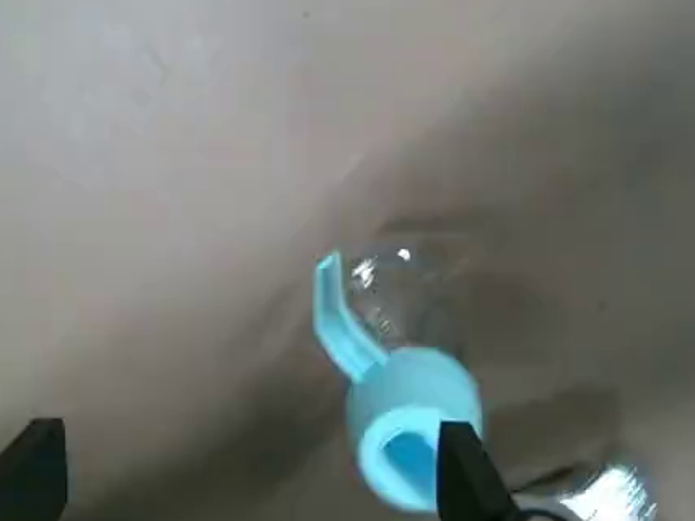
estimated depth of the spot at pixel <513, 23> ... 42.0 cm.
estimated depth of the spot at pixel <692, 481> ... 54.1 cm.
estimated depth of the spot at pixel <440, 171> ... 45.4 cm.
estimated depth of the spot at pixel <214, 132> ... 44.4 cm.
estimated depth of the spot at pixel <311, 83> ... 43.2 cm.
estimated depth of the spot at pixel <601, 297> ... 48.7 cm.
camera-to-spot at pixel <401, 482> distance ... 31.7 cm.
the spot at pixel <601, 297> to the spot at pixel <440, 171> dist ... 15.4 cm.
